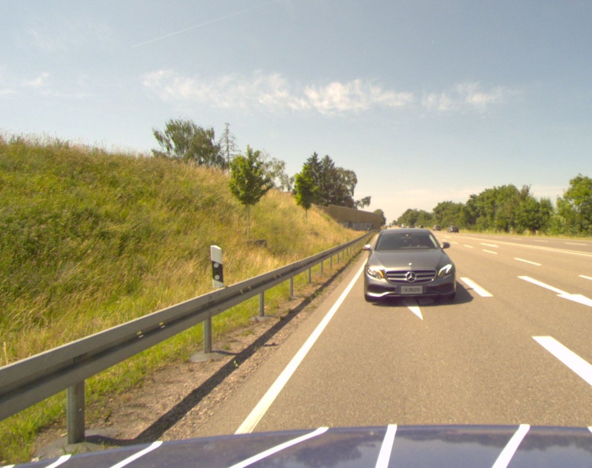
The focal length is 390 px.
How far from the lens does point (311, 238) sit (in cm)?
2752

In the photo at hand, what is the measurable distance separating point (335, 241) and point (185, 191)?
1226cm

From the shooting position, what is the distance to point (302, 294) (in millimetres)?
10217

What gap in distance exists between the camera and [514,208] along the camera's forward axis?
54.1 meters

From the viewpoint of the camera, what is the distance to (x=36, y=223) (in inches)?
600

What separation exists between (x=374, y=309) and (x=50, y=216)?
1274 cm

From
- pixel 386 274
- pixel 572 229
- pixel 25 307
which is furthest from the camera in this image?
pixel 572 229

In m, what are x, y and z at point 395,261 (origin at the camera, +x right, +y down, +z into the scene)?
(2.16, 0.59, 8.00)

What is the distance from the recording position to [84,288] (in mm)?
13841

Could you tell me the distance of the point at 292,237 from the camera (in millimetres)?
25657

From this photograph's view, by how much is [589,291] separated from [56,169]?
61.7 feet

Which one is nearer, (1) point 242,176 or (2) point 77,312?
(2) point 77,312

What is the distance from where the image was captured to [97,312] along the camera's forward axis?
1281 centimetres

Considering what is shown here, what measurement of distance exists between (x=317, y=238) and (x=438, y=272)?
21.8m

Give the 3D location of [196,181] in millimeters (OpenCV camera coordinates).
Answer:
(-4950, -2875, 23394)

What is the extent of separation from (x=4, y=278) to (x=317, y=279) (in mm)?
8405

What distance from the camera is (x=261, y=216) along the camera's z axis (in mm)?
26018

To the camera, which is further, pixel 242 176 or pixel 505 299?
pixel 242 176

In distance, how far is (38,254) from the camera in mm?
14165

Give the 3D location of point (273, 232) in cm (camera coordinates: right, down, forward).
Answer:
(-101, -8, 2539)

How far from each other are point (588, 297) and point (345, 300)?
5.42m

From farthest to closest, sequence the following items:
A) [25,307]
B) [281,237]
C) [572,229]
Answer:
1. [572,229]
2. [281,237]
3. [25,307]

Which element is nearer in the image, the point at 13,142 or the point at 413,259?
the point at 413,259
